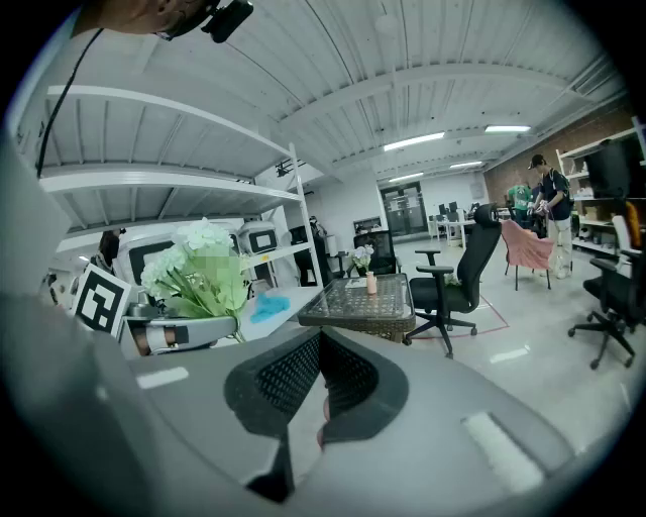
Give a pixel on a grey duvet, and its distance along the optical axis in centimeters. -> I can't tell, because I don't see any grey duvet.
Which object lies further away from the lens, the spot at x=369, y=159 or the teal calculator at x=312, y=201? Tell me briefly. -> I don't see a teal calculator.
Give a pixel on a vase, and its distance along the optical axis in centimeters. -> x=372, y=284, 92 cm
